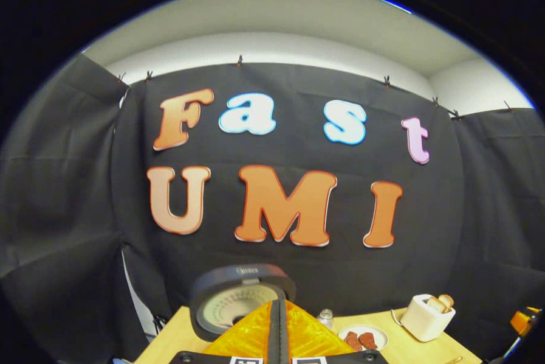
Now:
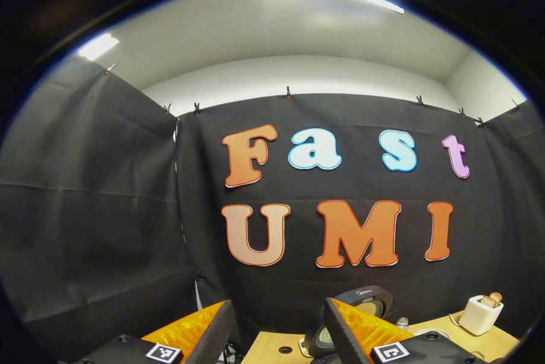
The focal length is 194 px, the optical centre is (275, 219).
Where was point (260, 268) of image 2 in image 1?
[181, 237]
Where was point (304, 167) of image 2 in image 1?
[233, 130]
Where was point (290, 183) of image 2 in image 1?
[216, 147]
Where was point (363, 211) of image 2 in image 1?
[291, 181]
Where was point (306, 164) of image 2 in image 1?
[236, 127]
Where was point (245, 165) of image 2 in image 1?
[175, 128]
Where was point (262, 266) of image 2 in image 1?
[182, 234]
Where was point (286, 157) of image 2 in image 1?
[217, 120]
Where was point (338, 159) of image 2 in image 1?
[272, 124]
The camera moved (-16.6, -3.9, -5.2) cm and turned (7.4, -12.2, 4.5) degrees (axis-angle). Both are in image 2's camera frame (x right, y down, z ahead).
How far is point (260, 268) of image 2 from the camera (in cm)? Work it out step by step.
In image 1: (181, 237)
Lens distortion: too large to triangulate
Depth by eye: about 87.0 cm
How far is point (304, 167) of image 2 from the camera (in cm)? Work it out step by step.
In image 1: (233, 130)
Lens distortion: too large to triangulate
Depth by eye: about 80.7 cm
